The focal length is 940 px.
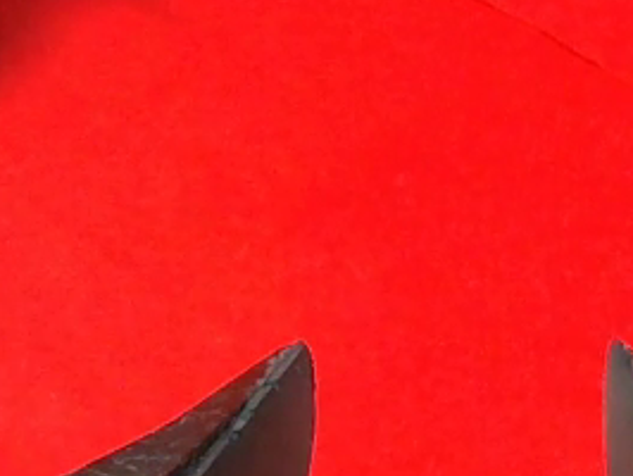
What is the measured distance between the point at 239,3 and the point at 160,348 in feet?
0.43

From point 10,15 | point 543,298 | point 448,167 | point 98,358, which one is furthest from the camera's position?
point 10,15

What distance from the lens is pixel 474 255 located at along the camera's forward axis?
0.29 m

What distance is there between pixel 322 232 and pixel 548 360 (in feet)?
0.31

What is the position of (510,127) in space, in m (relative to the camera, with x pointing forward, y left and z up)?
(0.292, -0.061, 0.035)

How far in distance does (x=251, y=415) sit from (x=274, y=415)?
1.0cm

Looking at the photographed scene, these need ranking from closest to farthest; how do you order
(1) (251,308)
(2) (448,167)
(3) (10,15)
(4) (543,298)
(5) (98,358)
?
(4) (543,298), (2) (448,167), (1) (251,308), (5) (98,358), (3) (10,15)

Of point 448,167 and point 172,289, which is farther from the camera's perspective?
point 172,289

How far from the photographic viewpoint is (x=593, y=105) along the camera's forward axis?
27.7cm

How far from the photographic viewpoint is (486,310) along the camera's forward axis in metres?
0.29

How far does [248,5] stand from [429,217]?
113 millimetres

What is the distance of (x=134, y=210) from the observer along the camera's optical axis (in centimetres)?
37.8

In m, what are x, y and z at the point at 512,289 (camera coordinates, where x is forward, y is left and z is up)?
(0.285, -0.061, -0.016)

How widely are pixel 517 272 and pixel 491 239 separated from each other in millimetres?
14

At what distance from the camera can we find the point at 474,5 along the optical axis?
304 mm

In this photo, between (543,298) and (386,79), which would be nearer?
(543,298)

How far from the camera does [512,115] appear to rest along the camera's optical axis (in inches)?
11.51

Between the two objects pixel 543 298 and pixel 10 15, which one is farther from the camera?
pixel 10 15

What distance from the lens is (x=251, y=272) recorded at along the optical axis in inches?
13.49

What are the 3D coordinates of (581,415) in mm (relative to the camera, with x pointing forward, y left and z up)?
(268, -78, -52)

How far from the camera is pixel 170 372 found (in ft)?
1.17

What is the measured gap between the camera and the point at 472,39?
11.95 inches
